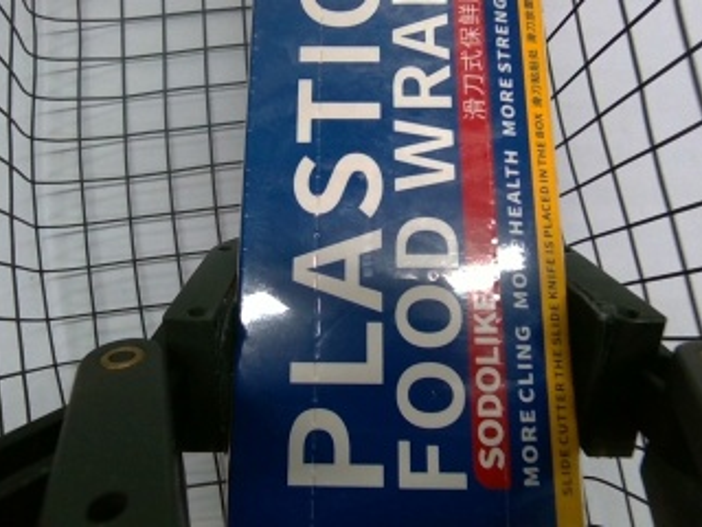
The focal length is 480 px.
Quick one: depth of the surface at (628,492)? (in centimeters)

14

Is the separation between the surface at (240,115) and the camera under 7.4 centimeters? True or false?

false

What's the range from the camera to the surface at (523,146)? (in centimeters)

8

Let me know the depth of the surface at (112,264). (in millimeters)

153

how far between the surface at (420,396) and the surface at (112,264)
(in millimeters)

120

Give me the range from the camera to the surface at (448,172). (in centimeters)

8

